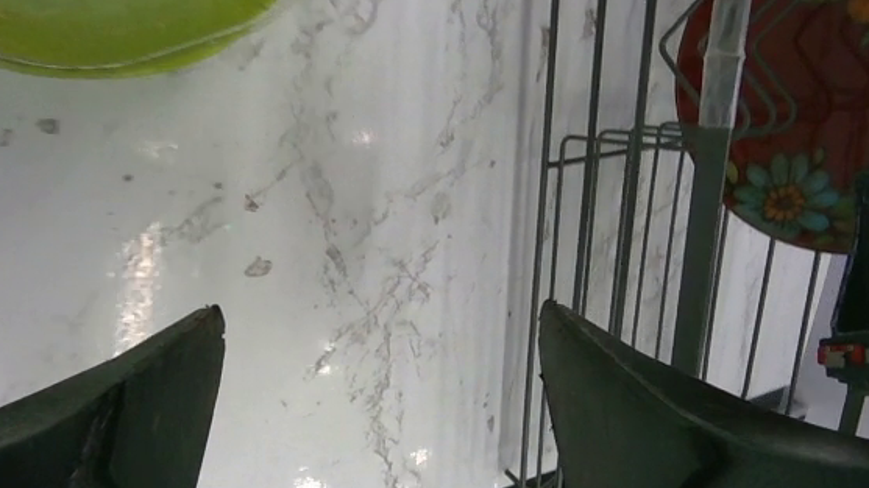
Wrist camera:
If the robot turns its camera a little to the left, does the red plate at (808, 80) move toward the middle of the view?

No.

To move the dish rack at (632, 259) toward the middle of the image, do I slide it right or left?

Left.

